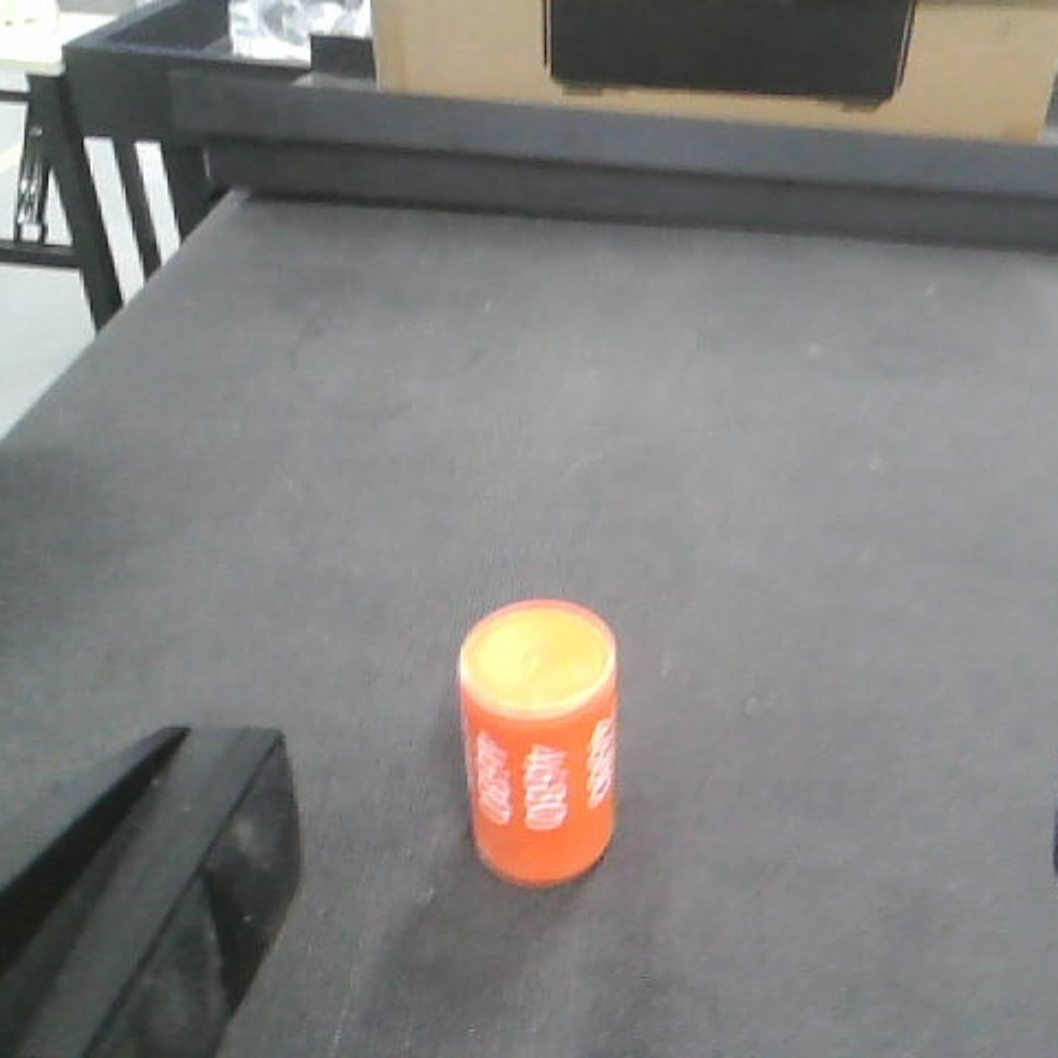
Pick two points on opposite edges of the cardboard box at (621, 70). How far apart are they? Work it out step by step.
Physical size ≈ 47.2 cm
Endpoints: (380, 70), (1056, 70)
Apparent size = 1056 - 380 = 676 px
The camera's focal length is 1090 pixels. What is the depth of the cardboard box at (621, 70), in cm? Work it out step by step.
Depth = focal length × physical size / apparent size = 1090 × 47.2 / 676 = 76.1 cm
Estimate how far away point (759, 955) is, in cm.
33.1
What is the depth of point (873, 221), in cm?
78.4
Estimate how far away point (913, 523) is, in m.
0.517
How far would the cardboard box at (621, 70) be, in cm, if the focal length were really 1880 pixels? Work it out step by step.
Depth = focal length × physical size / apparent size = 1880 × 47.2 / 676 = 131.3 cm
